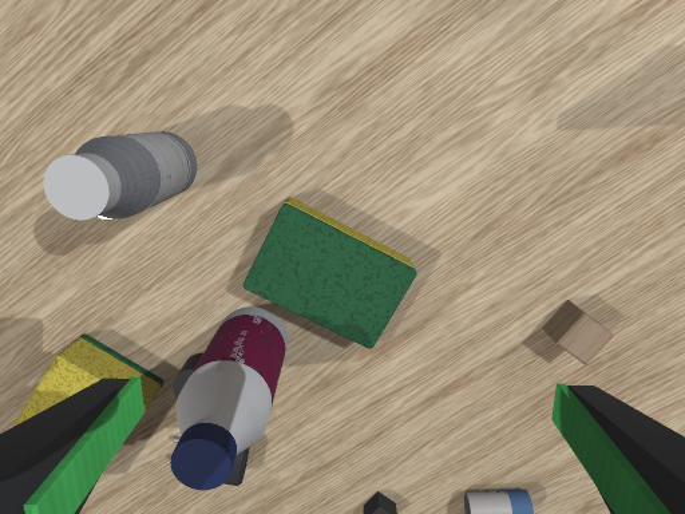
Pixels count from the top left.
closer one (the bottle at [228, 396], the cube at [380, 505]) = bottle
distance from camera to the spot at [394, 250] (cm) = 34.6
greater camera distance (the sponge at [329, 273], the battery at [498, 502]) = battery
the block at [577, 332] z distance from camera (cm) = 33.8
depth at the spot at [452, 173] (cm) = 33.6
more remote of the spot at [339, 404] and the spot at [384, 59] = spot at [339, 404]
